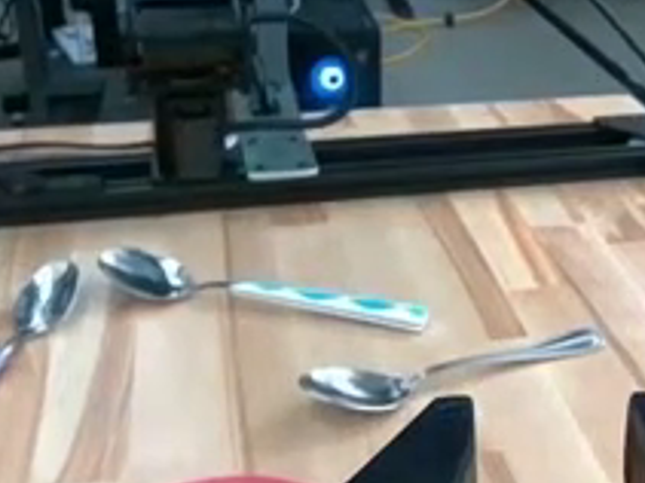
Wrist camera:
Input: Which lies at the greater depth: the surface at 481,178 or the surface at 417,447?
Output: the surface at 481,178
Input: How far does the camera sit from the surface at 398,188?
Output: 0.747 m
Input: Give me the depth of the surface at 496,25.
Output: 4.037 m
